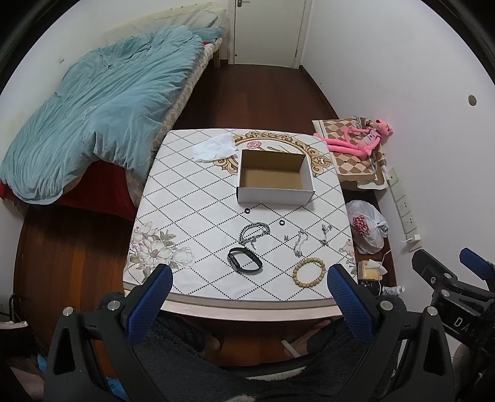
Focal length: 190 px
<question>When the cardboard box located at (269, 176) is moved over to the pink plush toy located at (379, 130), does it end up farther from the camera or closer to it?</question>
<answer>farther</answer>
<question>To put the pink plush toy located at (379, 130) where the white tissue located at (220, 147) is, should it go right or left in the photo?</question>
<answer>left</answer>
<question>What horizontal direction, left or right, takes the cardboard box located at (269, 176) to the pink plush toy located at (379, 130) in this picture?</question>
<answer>right</answer>
